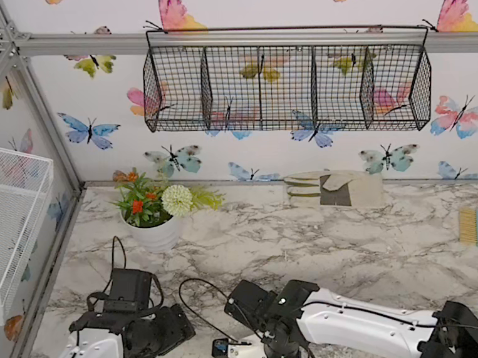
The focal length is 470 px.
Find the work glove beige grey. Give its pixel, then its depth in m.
(356, 188), 1.226 m
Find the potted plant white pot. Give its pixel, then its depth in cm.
(165, 235), 104.7 cm
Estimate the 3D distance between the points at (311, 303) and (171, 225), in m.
0.485
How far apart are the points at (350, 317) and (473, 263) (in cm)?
60.5
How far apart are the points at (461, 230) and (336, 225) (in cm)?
30.2
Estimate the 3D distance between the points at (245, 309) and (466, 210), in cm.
70.4
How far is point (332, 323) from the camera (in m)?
0.599
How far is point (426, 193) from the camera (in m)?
1.222
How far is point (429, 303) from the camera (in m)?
1.011
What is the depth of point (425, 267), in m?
1.076
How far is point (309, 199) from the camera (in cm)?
118.7
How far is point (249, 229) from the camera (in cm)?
114.2
